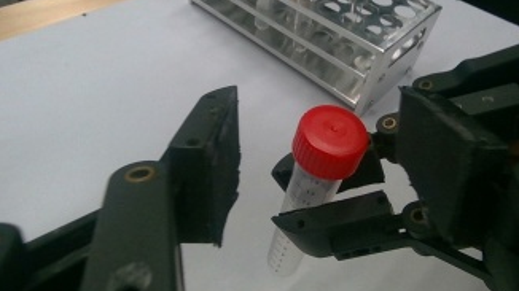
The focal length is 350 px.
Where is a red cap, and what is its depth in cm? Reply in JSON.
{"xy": [331, 140], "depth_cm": 9.8}
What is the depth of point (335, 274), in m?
0.212
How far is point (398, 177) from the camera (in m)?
0.265
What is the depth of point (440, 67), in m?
0.365
